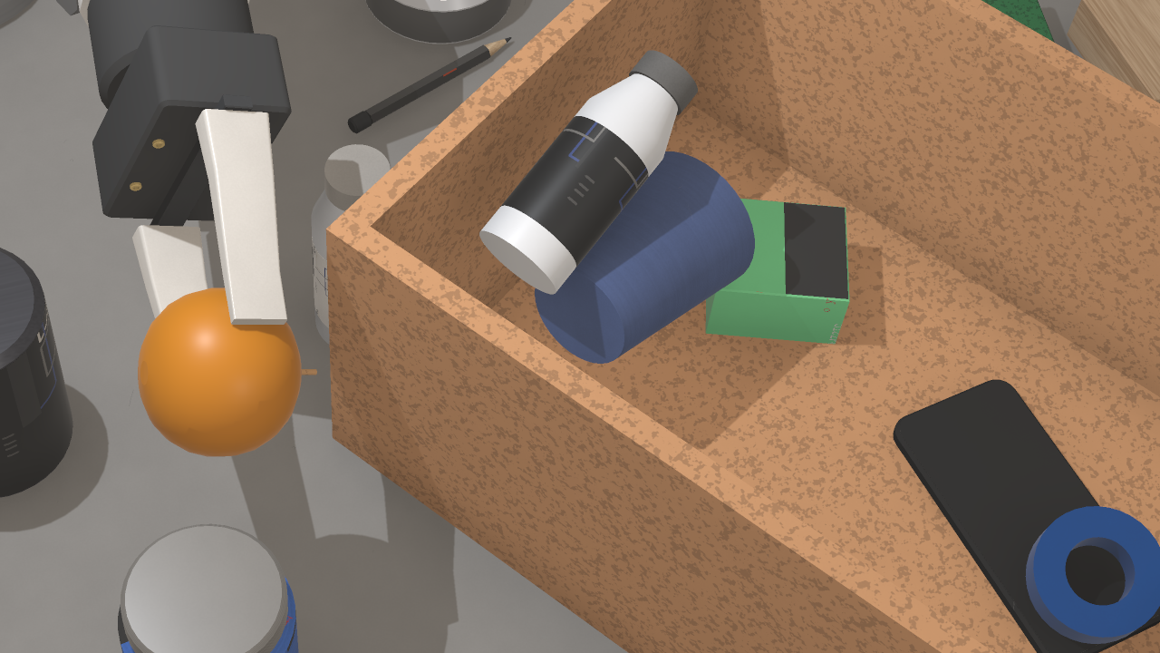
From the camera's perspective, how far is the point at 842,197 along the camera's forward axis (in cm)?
109.4

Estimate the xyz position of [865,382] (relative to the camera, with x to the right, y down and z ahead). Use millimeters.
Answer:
(144, 28, 1029)

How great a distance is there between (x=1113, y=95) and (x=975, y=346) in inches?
6.75

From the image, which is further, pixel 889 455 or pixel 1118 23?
pixel 1118 23

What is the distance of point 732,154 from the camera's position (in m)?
1.105

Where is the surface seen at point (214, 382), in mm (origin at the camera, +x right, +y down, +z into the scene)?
(-141, 22, 785)

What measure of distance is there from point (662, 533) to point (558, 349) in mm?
205

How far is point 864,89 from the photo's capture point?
40.40 inches

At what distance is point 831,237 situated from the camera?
3.376 ft

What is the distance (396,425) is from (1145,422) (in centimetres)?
38.4

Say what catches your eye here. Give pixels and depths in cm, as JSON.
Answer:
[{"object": "box", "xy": [788, 277], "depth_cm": 101.3}]

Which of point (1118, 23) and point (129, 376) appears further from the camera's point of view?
point (1118, 23)

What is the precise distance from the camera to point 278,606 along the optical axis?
2.617ft

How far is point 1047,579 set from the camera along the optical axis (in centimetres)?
93.8

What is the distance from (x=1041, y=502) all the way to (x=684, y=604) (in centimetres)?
21.9

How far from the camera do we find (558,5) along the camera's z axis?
1160 millimetres

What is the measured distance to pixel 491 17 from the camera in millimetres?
1132

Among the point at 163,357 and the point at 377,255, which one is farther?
the point at 377,255
